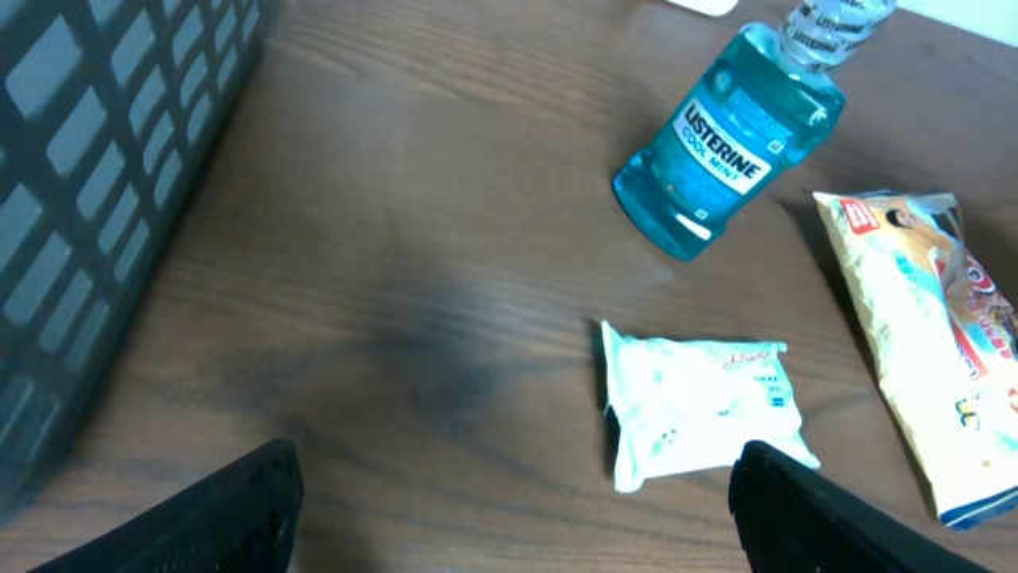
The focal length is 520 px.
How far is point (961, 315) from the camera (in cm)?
33.6
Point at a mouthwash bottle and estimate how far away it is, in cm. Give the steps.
Position in the image: (757, 113)
Edges: (711, 67), (810, 152)
Size in the image = sqrt((810 - 711)^2 + (152 - 67)^2) = 130 px
Physical size: about 6.5 cm
Depth = focal length * physical size / size in the image = 520 * 6.5 / 130 = 26.0 cm
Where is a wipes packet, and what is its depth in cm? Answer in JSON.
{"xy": [702, 398], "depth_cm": 27.2}
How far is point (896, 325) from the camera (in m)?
0.333
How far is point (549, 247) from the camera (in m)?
0.321
